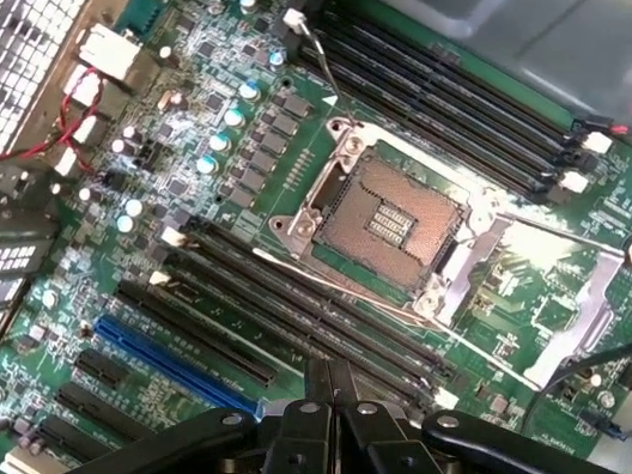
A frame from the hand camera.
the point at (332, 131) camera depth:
0.233 m
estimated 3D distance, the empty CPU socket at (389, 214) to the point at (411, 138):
0.039 m
